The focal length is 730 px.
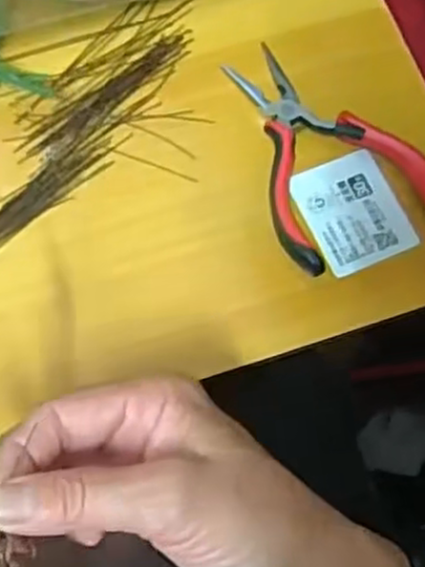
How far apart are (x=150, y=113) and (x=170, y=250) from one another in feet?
0.258

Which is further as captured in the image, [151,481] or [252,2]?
[252,2]

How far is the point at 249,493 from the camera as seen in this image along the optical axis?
0.789 feet

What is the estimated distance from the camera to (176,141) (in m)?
0.388

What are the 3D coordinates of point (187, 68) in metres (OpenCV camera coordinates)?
(-0.014, -0.117, 0.400)

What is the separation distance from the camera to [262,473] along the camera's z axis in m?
0.247

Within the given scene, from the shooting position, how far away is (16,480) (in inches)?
9.40

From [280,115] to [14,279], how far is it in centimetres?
16.1

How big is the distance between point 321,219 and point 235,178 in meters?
0.049

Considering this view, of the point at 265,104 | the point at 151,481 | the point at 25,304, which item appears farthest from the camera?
the point at 265,104

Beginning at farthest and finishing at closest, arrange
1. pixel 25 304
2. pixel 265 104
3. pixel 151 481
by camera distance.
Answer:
pixel 265 104 > pixel 25 304 > pixel 151 481

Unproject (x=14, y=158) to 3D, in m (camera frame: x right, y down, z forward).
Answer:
(-0.103, -0.065, 0.375)

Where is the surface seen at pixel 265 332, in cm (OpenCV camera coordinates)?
(2.5, 2.4, 35.7)

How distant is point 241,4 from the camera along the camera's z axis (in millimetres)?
412

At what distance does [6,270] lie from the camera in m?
0.355

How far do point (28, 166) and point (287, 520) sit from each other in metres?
0.225

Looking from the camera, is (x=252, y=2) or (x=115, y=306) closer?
(x=115, y=306)

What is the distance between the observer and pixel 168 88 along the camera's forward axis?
397 millimetres

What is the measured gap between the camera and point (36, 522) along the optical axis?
0.768 ft

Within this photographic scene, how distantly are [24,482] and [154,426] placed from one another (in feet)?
0.159

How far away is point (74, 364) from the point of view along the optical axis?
13.75 inches

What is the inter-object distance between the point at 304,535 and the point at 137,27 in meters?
0.285

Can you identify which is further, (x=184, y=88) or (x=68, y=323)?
(x=184, y=88)
